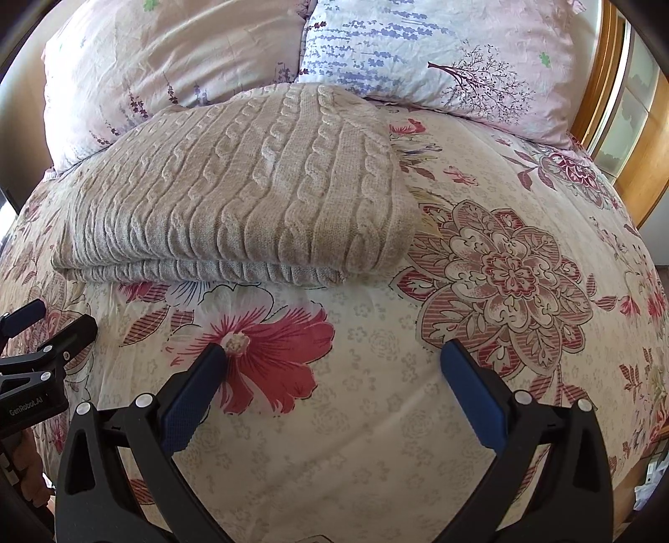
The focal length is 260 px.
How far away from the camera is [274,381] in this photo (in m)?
0.10

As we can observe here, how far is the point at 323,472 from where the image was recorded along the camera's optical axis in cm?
7.8

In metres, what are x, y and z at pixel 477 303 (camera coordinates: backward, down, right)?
(-0.122, 0.017, 0.077)

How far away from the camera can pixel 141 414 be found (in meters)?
0.05

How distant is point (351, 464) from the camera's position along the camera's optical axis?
0.08m

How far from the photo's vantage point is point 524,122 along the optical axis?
0.715ft

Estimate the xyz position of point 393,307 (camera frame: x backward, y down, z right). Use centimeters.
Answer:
(-12.2, 1.7, 2.9)

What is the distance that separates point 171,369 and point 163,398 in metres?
0.04

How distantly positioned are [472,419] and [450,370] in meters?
0.03

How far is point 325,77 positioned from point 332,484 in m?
0.34

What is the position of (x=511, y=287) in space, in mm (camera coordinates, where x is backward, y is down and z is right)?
(-127, 10, 105)

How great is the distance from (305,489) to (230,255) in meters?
0.10

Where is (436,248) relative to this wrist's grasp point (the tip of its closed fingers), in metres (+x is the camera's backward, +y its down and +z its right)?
(-0.014, -0.050, 0.059)

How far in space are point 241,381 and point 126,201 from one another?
0.370 feet

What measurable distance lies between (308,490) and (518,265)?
168mm

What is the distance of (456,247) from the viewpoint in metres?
0.14

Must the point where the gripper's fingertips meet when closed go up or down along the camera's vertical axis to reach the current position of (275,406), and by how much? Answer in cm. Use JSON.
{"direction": "down", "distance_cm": 2.0}

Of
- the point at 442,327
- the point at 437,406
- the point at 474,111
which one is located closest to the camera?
the point at 437,406

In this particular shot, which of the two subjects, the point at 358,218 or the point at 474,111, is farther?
the point at 474,111

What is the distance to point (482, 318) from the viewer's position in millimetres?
117

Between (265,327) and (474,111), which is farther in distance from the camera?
(474,111)

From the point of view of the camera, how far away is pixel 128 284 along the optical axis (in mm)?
130

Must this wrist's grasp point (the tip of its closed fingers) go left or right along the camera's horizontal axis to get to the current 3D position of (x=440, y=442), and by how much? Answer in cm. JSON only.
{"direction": "right", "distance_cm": 4.3}

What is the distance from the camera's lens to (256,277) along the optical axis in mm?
123

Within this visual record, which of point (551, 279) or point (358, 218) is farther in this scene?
point (551, 279)

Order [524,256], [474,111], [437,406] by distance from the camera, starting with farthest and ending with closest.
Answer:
[474,111], [524,256], [437,406]

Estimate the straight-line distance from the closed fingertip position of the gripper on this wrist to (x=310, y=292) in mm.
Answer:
29
